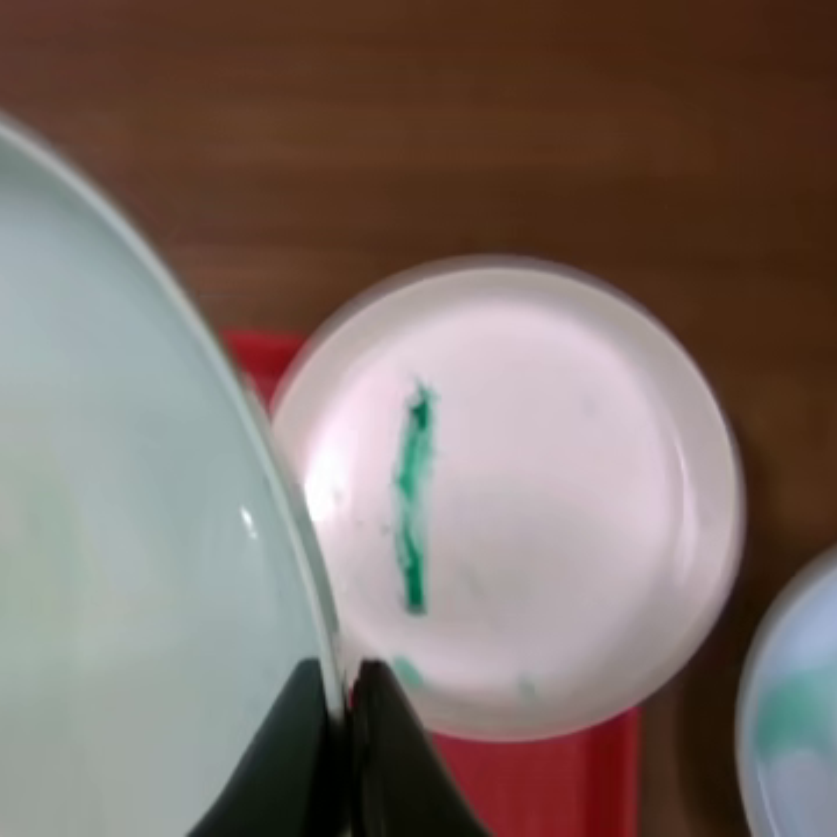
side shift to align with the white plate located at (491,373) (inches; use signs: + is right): 2.5
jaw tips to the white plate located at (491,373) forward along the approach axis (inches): 9.1
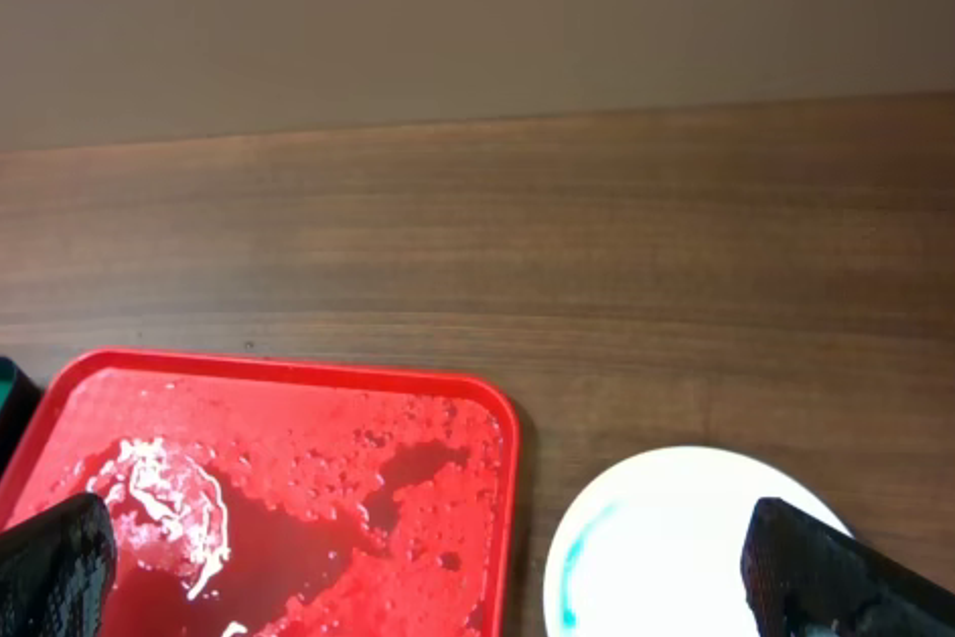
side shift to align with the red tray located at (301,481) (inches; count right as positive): -3.8
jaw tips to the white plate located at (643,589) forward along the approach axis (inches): 8.6
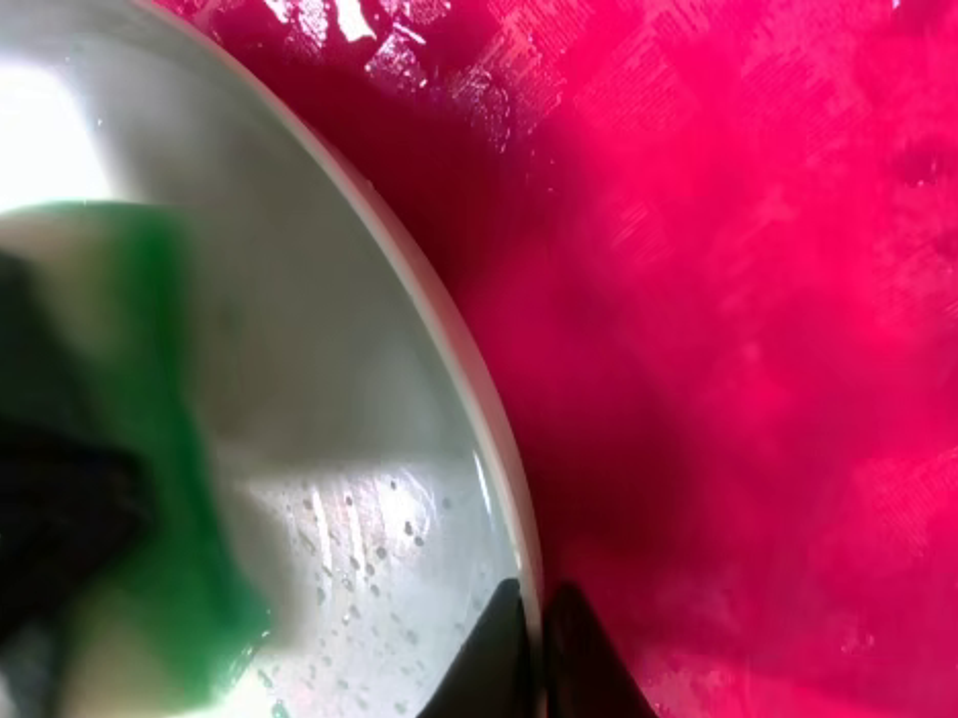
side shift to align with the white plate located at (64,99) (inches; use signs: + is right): -3.1
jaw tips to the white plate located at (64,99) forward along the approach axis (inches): 1.8
